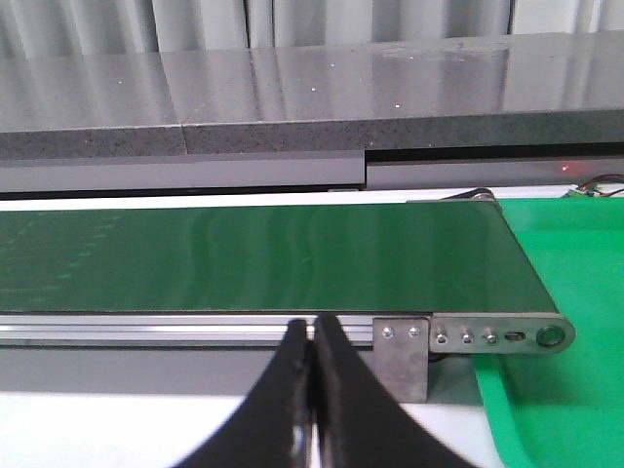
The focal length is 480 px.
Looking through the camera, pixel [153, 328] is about 12.1 in away.
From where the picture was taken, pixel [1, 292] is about 13.1 in away.
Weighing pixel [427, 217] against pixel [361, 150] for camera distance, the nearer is pixel [427, 217].
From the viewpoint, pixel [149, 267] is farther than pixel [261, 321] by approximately 2.1 in.
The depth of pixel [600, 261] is 16.9 in.
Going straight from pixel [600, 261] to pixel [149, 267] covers 15.1 in.
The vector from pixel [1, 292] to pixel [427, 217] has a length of 12.4 in.
